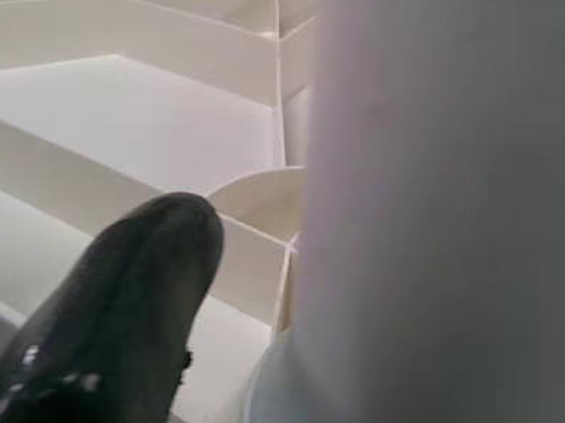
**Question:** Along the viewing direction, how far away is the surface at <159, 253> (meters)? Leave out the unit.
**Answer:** 0.076

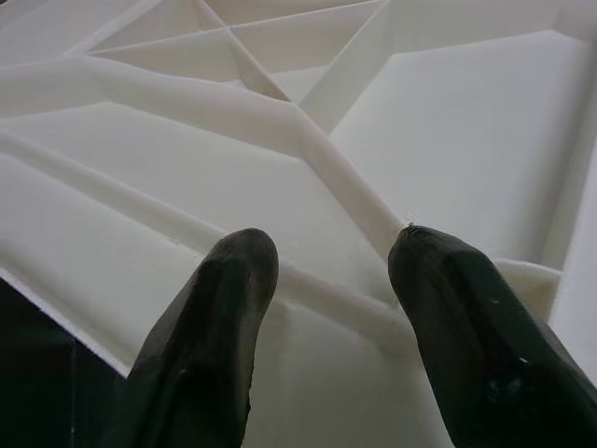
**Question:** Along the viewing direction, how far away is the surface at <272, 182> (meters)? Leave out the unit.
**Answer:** 0.163

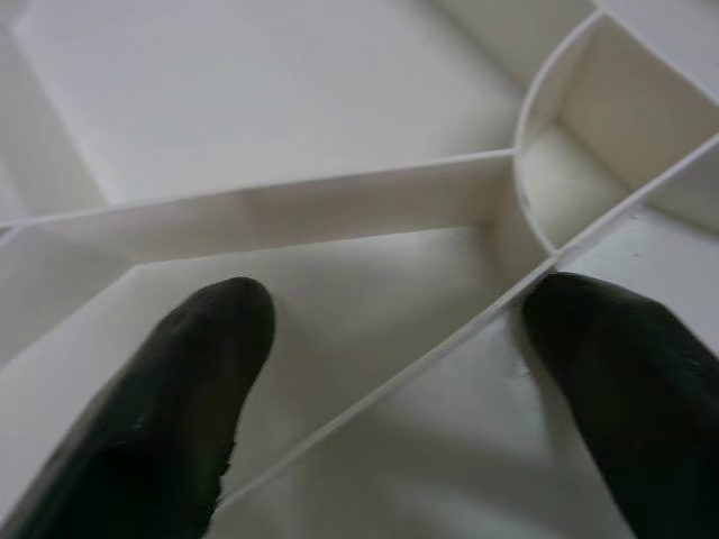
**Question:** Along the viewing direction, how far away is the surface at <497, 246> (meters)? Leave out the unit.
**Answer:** 0.103

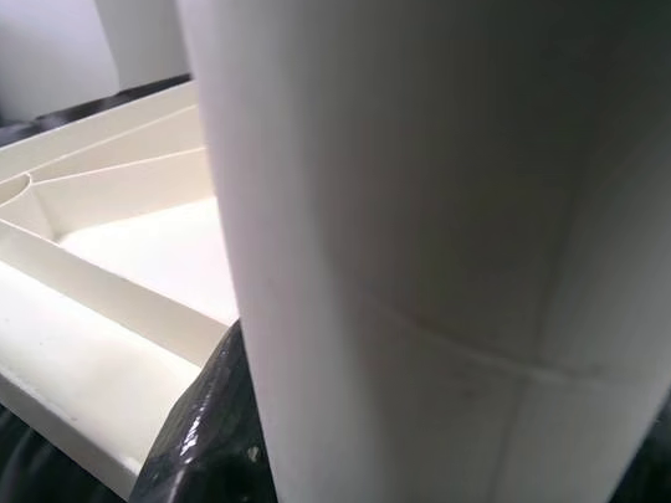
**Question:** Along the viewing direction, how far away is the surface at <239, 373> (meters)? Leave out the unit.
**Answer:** 0.067

